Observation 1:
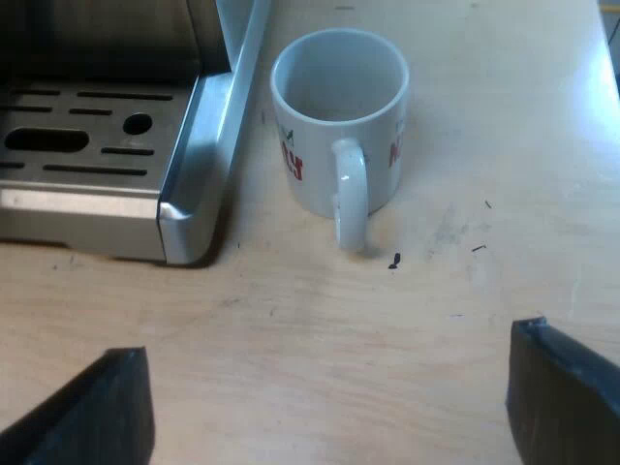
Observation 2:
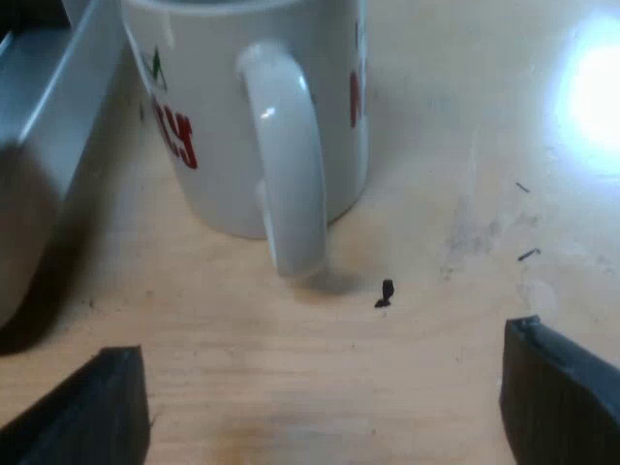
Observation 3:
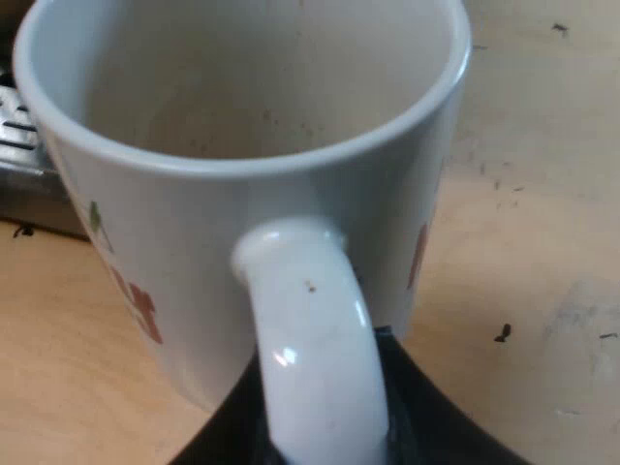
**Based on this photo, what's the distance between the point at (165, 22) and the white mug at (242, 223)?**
7.0 centimeters

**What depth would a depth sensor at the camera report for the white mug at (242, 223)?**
9.5 centimeters

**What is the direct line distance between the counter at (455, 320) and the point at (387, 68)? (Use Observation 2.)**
16.3 centimeters

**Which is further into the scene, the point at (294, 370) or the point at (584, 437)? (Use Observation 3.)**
The point at (584, 437)

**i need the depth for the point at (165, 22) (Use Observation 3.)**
14.0 centimeters

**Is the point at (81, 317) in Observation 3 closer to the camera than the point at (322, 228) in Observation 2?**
No

